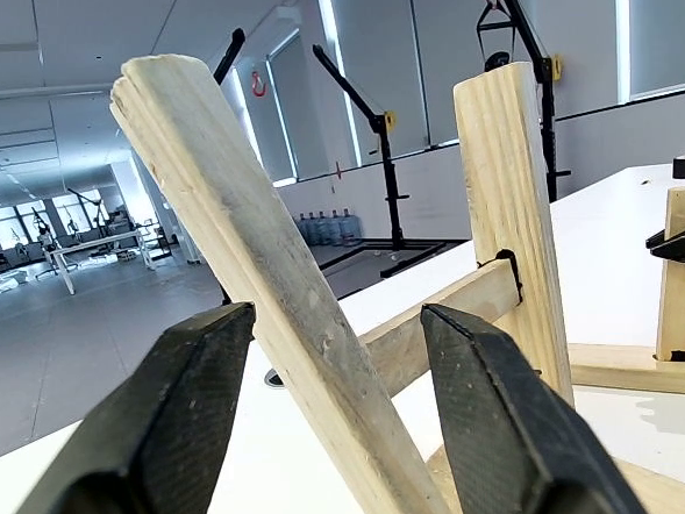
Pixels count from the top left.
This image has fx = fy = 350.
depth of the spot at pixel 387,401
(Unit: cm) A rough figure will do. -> 11 centimeters
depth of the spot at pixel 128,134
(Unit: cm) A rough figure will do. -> 10 centimeters
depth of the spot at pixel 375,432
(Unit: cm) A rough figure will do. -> 11 centimeters
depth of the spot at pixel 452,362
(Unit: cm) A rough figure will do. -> 8 centimeters
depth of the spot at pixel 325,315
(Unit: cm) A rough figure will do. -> 10 centimeters
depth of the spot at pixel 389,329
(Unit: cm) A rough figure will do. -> 14 centimeters
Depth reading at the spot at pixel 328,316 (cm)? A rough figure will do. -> 10 centimeters
